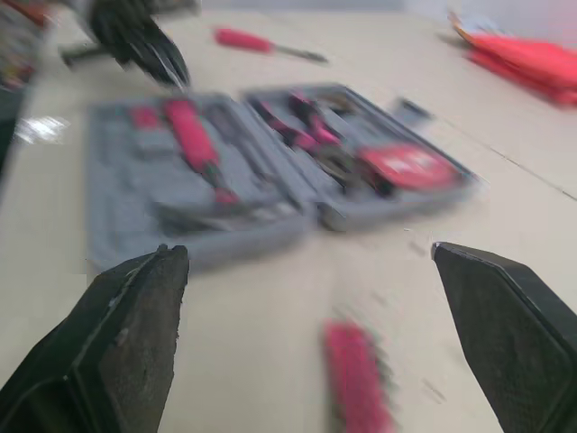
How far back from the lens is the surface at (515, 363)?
6.6cm
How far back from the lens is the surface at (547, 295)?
6.4cm
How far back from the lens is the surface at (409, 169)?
26.9cm
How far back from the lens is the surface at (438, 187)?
26.1cm
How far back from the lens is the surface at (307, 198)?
23.3cm
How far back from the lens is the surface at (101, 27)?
30.3cm
